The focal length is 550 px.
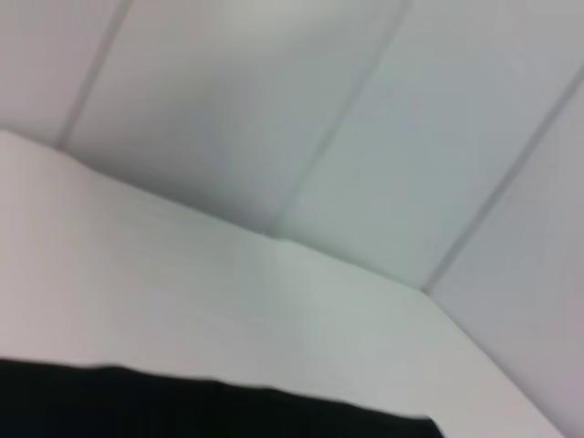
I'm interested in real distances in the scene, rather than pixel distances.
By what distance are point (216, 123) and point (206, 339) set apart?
38.0 cm

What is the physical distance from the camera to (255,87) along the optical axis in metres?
0.821

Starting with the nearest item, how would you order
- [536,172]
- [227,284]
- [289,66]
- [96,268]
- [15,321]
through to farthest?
1. [15,321]
2. [96,268]
3. [227,284]
4. [289,66]
5. [536,172]

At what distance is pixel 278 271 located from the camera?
0.804 m

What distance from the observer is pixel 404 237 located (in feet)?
3.413

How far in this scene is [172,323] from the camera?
0.540 meters

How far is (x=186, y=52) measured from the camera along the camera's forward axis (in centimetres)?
76.1

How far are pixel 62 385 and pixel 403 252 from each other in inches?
30.02

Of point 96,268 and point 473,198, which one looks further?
point 473,198

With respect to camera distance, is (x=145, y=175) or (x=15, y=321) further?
(x=145, y=175)

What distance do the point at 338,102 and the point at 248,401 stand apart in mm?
533

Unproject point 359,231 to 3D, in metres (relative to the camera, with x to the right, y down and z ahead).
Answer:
(0.134, 0.017, 1.005)

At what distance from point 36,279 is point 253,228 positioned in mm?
469

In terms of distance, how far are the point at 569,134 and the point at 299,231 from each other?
0.501 m

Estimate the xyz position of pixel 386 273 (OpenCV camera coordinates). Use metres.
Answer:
(0.193, 0.099, 1.065)

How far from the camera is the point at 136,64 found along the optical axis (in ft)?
2.427

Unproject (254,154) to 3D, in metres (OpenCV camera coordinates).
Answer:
(-0.050, -0.105, 0.867)

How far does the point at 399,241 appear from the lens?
1.041 metres

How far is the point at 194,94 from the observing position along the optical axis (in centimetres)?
78.9

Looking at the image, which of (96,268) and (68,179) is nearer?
(96,268)

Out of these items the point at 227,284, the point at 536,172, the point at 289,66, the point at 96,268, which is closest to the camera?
the point at 96,268

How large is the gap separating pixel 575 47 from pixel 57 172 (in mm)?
852

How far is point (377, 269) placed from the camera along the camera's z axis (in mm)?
1055
